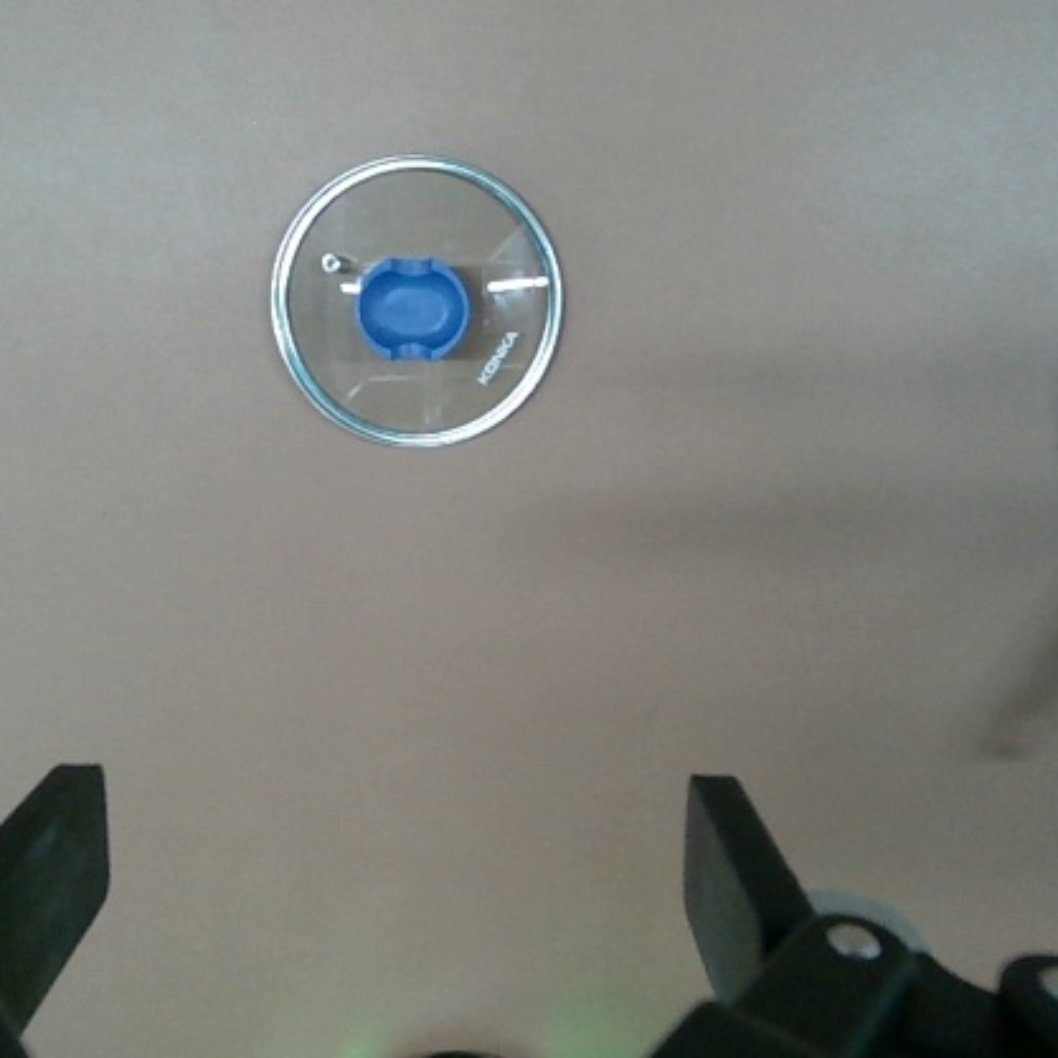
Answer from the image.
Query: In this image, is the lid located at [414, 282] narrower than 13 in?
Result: Yep
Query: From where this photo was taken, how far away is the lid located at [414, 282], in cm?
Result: Around 54.1 cm
